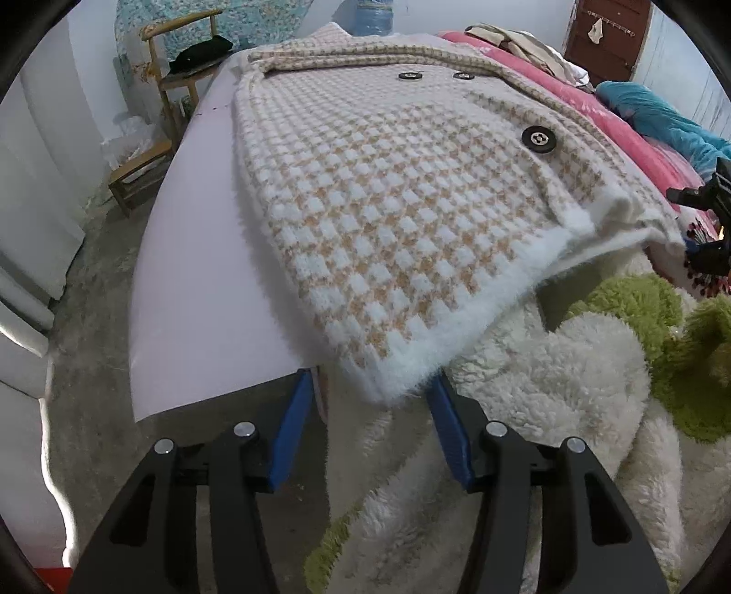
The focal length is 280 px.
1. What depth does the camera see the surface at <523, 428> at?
That's 8.7 centimetres.
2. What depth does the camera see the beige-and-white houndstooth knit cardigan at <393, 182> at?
That's 12.9 centimetres.
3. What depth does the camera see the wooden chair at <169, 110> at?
That's 84.9 centimetres.
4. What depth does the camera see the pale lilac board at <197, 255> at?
That's 13.8 centimetres.
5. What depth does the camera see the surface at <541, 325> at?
That's 14.2 centimetres.
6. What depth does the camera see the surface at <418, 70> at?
That's 25.1 centimetres.
